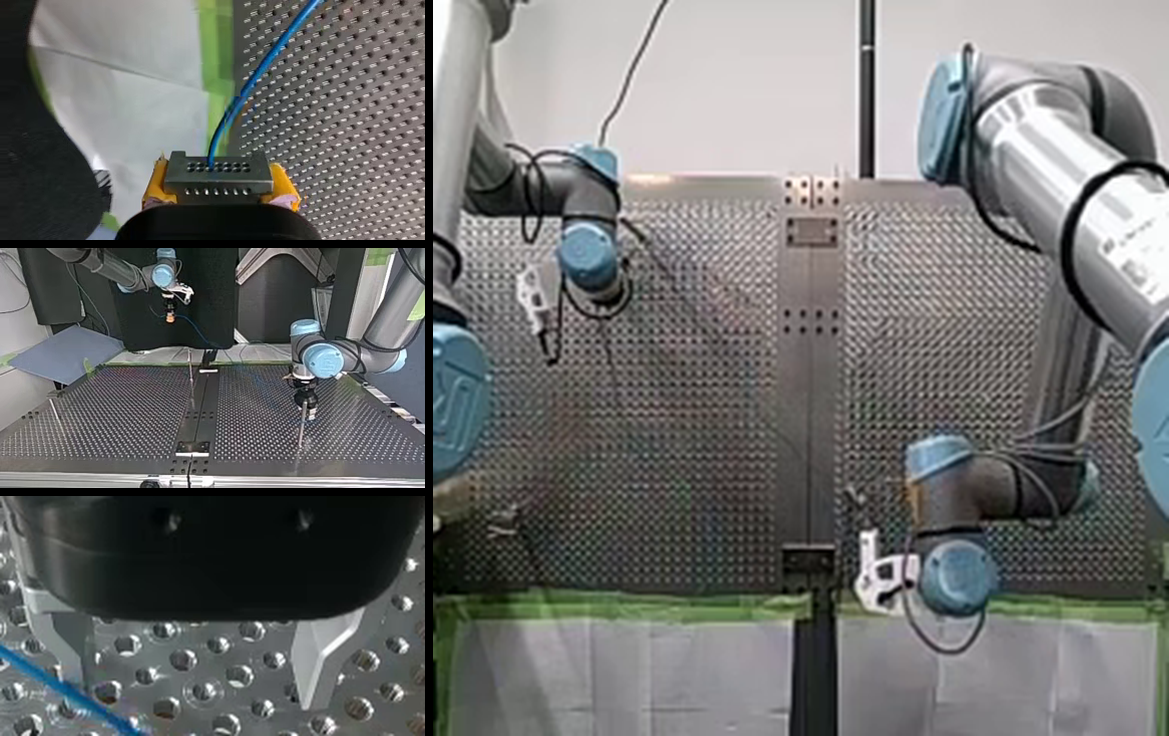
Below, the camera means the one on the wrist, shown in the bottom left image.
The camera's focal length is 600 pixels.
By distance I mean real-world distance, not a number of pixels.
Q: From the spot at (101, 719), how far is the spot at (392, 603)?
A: 12 centimeters
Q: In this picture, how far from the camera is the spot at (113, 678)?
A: 20 centimeters
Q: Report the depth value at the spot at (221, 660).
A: 21 centimeters
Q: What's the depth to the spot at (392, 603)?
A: 23 centimeters
